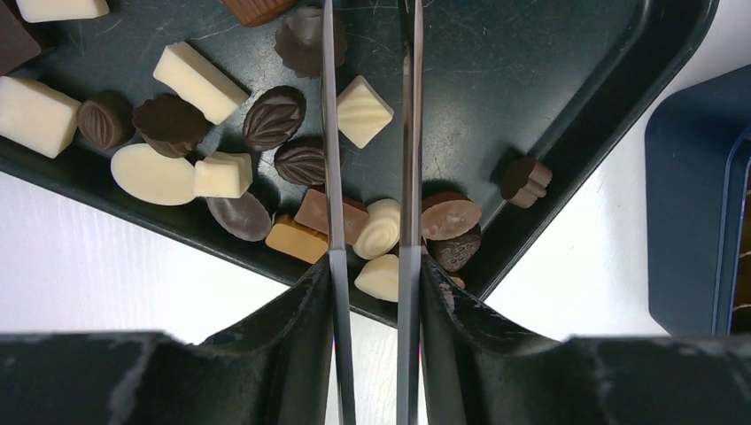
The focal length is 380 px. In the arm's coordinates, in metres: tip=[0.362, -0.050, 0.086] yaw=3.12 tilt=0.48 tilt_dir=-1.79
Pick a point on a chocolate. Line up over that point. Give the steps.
Chocolate: pixel (274, 117)
Going straight down, the gripper lands at: (364, 194)
Error right in the image ~ -0.042 m
Error up in the image ~ 0.047 m
Image right, in the arm's axes = (cos(yaw), sin(yaw)) = (cos(3.12), sin(3.12)) = (-1.000, 0.022)
Image up, in the arm's axes = (-sin(yaw), cos(yaw)) = (-0.022, -1.000)
Move = error right * image right + error up * image up = -0.042 * (-1.000, 0.022) + 0.047 * (-0.022, -1.000) = (0.041, -0.048) m
Target = tip + move = (0.362, -0.050) + (0.041, -0.048) = (0.403, -0.098) m
Length of the move = sqrt(0.041**2 + (-0.048)**2) = 0.063 m
Lined up before moving (within 0.02 m)? 0.063 >= 0.02, so no
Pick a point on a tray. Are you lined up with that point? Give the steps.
Tray: pixel (548, 70)
Going straight down, the gripper lands at: (364, 194)
Error right in the image ~ 0.098 m
Error up in the image ~ 0.065 m
Image right, in the arm's axes = (cos(yaw), sin(yaw)) = (cos(3.12), sin(3.12)) = (-1.000, 0.022)
Image up, in the arm's axes = (-sin(yaw), cos(yaw)) = (-0.022, -1.000)
Move = error right * image right + error up * image up = 0.098 * (-1.000, 0.022) + 0.065 * (-0.022, -1.000) = (-0.099, -0.063) m
Target = tip + move = (0.362, -0.050) + (-0.099, -0.063) = (0.263, -0.113) m
Length of the move = sqrt((-0.099)**2 + (-0.063)**2) = 0.117 m
Lined up (within 0.02 m)? 0.117 >= 0.02, so no
